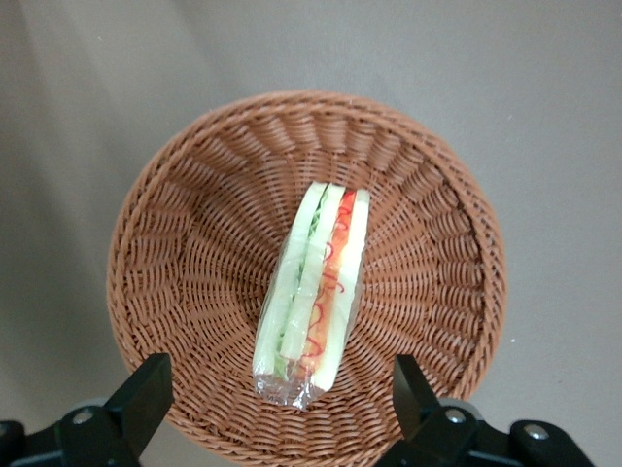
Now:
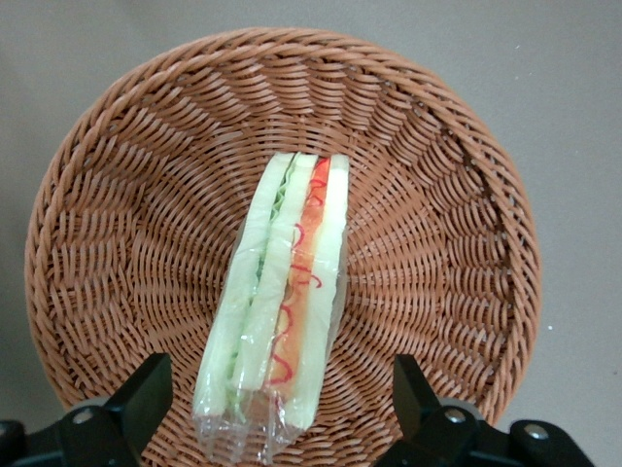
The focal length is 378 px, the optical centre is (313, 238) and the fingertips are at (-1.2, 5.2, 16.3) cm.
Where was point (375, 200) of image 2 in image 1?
[386, 226]
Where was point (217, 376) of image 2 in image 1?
[270, 347]
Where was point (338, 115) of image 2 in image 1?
[364, 157]
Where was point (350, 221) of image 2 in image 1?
[366, 242]
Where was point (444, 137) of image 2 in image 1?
[445, 186]
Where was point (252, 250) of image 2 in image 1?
[295, 260]
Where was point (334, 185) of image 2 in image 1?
[358, 214]
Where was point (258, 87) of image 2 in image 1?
[305, 131]
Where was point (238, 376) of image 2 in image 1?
[286, 349]
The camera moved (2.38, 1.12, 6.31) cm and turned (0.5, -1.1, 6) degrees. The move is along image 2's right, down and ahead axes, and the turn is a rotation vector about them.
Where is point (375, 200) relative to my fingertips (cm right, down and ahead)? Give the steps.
Same point in image 1: (386, 226)
Lens distortion: small
Without the rotation = (386, 226) rotated by (-0.5, 1.1, -6) degrees = (392, 221)
Shift in y = 221 − 200 = 21 px
Pixels from centre = 221 − 238 = -17 px
Depth = (focal length × move down − pixels from centre × move ahead) ÷ shift = (378 × 1.12 − (-17) × 6.31) ÷ 21 = (423.36 − (-107.27)) ÷ 21 = 530.63 ÷ 21 = 25.3 cm
Right of the camera = (x − centre x) × depth ÷ focal length = (375 − 313) × 25.3 ÷ 378 = 4.1 cm
Down from the camera = (y − centre y) × depth ÷ focal length = (200 − 238) × 25.3 ÷ 378 = -2.5 cm
From the fingertips = (right, down, depth) − fingertips = (4.1, -2.5, 25.3) − (-1.2, 5.2, 16.3) = (5.3, -7.7, 9.0) cm
Between the fingers? no
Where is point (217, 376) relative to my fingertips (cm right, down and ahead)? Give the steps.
Same point in image 1: (270, 347)
Lens distortion: small
Without the rotation = (270, 347) rotated by (-0.5, 1.1, -6) degrees = (289, 354)
Shift in x = 289 − 217 = 72 px
Pixels from centre = 289 − 313 = -24 px
Depth = (focal length × move right − pixels from centre × move ahead) ÷ shift = (378 × 2.38 − (-24) × 6.31) ÷ 72 = (899.64 − (-151.44)) ÷ 72 = 1051.08 ÷ 72 = 14.6 cm
Right of the camera = (x − centre x) × depth ÷ focal length = (217 − 313) × 14.6 ÷ 378 = -3.7 cm
Down from the camera = (y − centre y) × depth ÷ focal length = (376 − 238) × 14.6 ÷ 378 = 5.3 cm
From the fingertips = (right, down, depth) − fingertips = (-3.7, 5.3, 14.6) − (-1.2, 5.2, 16.3) = (-2.5, 0.1, -1.7) cm
Between the fingers? maybe
